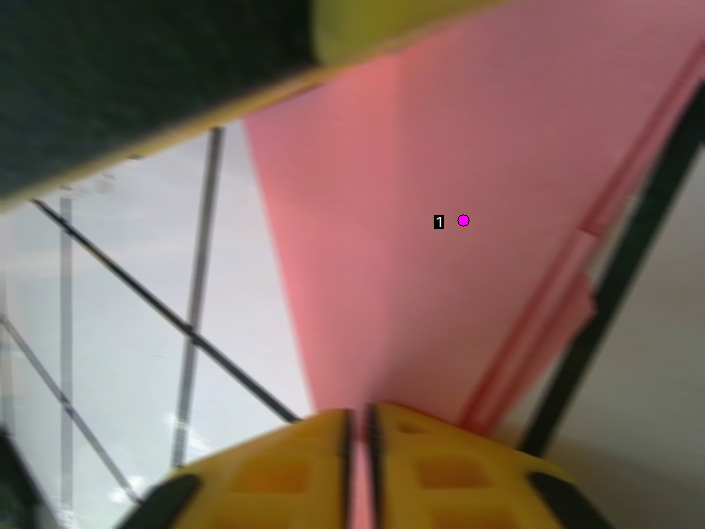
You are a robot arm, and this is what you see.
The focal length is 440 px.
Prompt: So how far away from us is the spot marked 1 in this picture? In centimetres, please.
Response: 7.5 cm.

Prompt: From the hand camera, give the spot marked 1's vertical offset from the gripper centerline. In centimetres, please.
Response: Up by 4.6 cm.

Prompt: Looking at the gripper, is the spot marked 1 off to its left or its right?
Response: Right.

